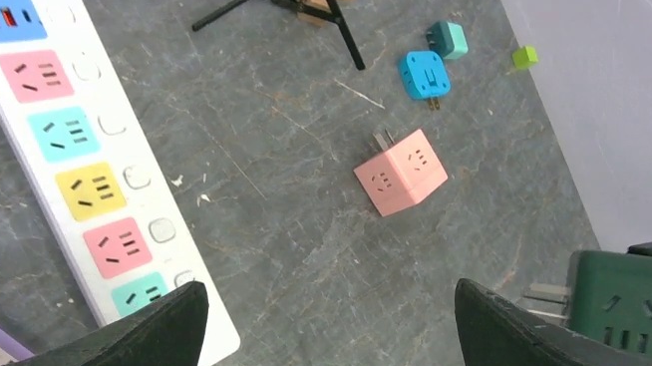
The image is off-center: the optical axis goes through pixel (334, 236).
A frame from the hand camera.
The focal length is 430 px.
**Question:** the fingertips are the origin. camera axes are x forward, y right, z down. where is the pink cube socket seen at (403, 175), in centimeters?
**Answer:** (25.8, 6.6, -7.7)

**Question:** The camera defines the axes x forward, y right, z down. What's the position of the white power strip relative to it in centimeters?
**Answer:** (28.7, -19.2, -10.5)

